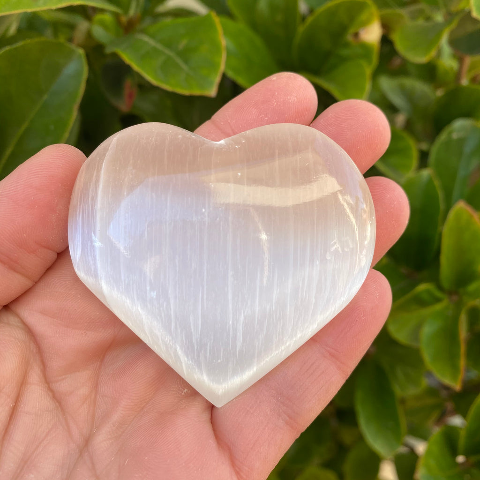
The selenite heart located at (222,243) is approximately 0.076 m in width.
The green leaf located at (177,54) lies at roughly 0.191 m from the camera.
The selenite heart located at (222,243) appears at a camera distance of 0.169 m.
